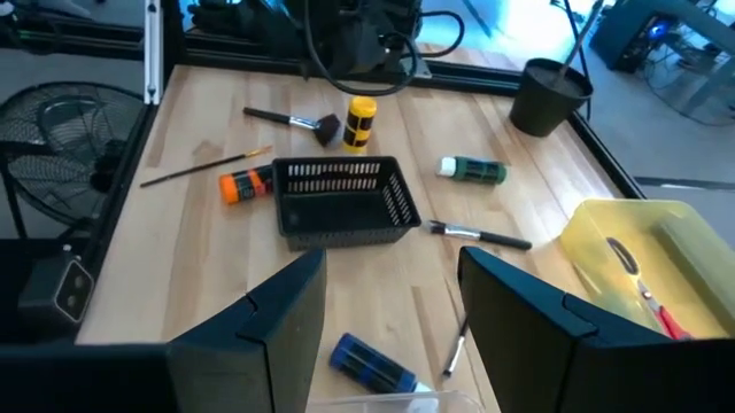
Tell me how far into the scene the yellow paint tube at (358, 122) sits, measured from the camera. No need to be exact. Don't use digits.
Forty-seven centimetres.

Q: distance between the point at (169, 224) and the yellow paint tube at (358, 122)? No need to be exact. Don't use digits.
Twenty-five centimetres.

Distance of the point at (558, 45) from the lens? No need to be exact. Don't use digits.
Three hundred twelve centimetres.

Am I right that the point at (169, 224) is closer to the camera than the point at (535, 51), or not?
Yes.

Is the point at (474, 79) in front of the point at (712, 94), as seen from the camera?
Yes.

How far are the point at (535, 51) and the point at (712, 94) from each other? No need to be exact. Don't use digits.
One hundred forty-five centimetres.

